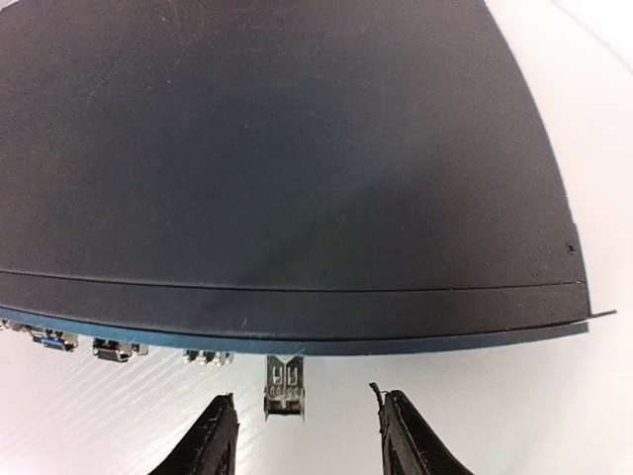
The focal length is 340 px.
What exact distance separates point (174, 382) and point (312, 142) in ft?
0.39

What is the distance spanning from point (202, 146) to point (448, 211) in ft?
0.32

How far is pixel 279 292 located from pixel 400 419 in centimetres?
5.4

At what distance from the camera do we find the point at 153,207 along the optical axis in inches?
4.63

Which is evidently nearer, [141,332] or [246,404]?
[141,332]

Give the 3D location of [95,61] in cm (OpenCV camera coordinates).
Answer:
(-12.1, -10.0, 14.8)

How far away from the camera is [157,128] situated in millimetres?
130

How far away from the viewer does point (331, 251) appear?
0.11m

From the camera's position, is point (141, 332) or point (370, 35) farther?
point (370, 35)

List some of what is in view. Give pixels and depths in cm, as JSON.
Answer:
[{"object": "silver plug", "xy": [284, 384], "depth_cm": 10.7}]

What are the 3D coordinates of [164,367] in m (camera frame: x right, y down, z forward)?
(-0.066, 0.059, 0.139)

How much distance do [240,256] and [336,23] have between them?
13.0 cm

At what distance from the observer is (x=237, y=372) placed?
13.9cm

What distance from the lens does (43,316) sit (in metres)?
0.10

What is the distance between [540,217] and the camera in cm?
11.6

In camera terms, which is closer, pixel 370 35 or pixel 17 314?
pixel 17 314

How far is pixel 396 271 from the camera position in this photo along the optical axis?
0.11m

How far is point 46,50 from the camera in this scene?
0.16 meters
